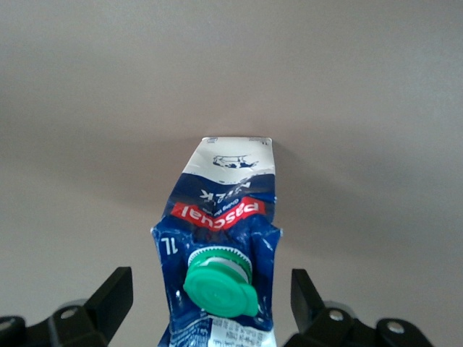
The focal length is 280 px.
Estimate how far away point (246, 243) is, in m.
0.13
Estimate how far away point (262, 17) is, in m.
0.26
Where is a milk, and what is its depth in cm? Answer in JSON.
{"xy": [222, 245], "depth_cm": 12.9}
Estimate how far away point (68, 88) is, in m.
0.30
